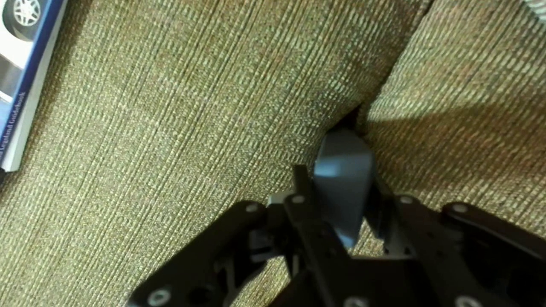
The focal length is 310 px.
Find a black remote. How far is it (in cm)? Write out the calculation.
Location: (344, 166)
Endpoints: (313, 180), (368, 194)
Size in pixels = √((368 - 313)² + (194 - 180)²) = 57 px
Physical size ≈ 2.6 cm
Depth = focal length · physical size / size in pixels = 310 · 2.6 / 57 = 14.1 cm
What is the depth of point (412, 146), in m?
0.20
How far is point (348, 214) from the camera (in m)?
0.14
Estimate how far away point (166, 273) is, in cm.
8.6
